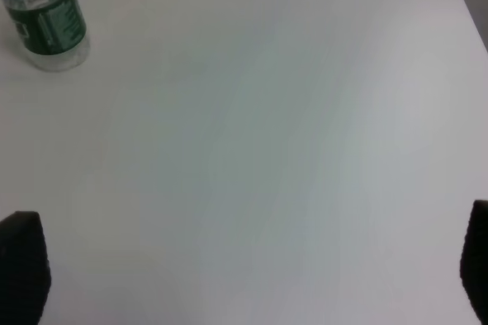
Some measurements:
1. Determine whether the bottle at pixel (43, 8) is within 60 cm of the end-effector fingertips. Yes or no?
yes
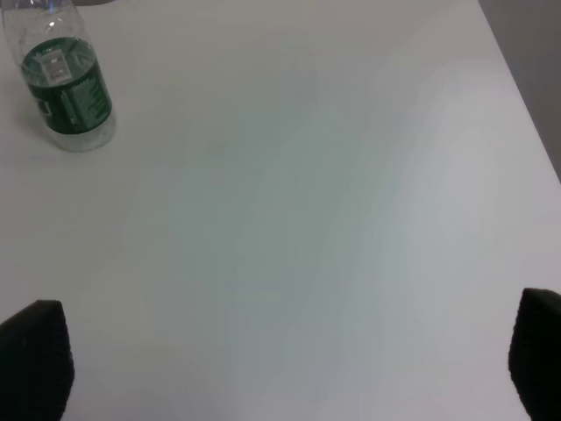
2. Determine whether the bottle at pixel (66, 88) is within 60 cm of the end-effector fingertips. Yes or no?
yes
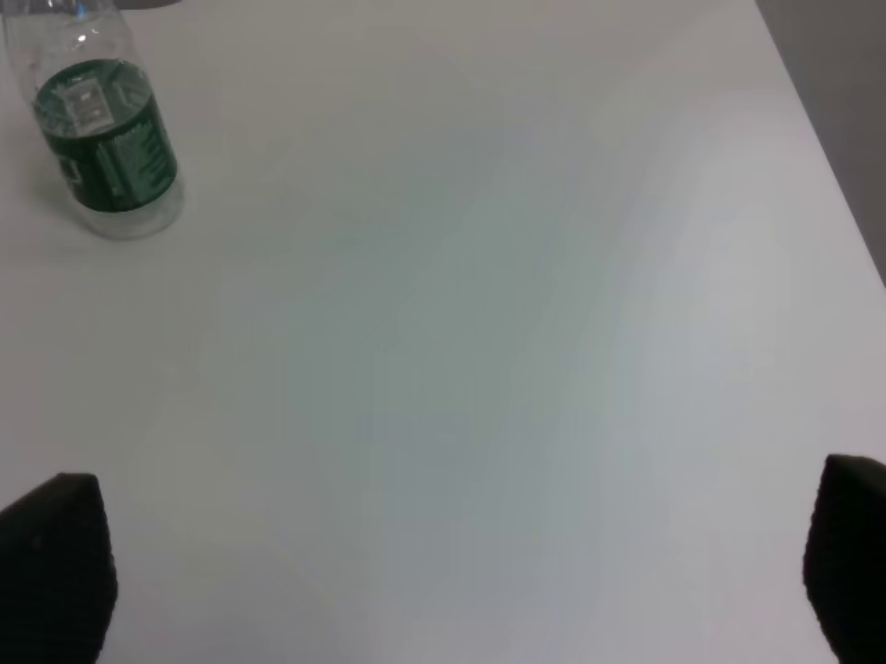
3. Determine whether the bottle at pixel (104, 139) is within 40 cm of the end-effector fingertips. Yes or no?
yes
